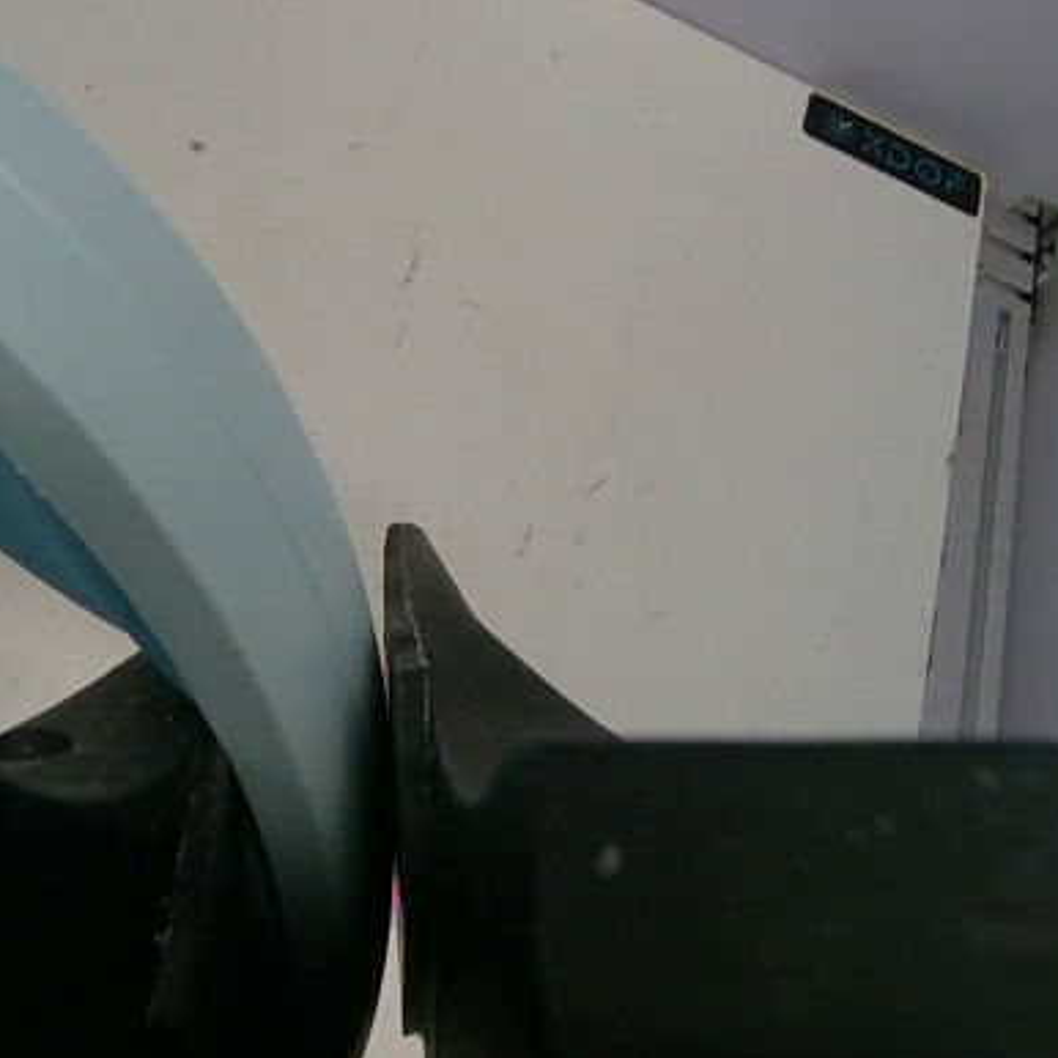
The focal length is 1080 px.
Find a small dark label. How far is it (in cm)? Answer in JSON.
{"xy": [834, 124], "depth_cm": 59.2}
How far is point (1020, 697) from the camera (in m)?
0.499
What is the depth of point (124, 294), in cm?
7.6
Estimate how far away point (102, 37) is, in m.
0.499
